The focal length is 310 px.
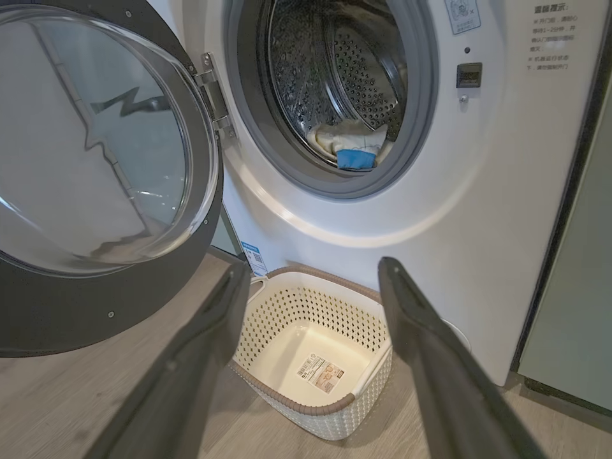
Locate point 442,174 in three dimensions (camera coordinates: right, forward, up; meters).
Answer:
(0.153, 0.345, 0.062)

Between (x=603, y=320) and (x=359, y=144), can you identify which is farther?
(x=359, y=144)

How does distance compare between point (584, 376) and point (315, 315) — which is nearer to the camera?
point (584, 376)

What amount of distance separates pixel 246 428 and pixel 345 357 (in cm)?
20.9

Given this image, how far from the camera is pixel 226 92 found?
1.621 feet

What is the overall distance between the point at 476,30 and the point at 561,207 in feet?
0.580

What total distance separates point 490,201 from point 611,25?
0.539 ft

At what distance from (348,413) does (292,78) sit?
0.599 m

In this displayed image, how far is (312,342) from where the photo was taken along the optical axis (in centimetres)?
63.5

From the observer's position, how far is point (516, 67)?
236 millimetres

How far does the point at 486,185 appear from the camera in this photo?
0.304 m

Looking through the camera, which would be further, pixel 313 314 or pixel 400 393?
pixel 313 314

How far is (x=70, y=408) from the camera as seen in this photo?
64.4 centimetres

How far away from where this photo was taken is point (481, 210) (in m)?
0.322

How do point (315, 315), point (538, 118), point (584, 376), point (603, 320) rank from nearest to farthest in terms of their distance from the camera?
point (538, 118) → point (603, 320) → point (584, 376) → point (315, 315)

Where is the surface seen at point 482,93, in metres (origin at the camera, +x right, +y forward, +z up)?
(0.160, 0.273, 0.123)

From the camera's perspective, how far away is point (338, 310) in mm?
600

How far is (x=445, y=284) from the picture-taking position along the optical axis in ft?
1.357

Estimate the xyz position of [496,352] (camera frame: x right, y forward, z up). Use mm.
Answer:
(268, 425, -174)

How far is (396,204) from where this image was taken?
16.27 inches

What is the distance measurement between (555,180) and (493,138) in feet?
0.210

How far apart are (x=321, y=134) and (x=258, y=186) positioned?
15.0 centimetres

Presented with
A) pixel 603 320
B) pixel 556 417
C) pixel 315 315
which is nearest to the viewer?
pixel 603 320
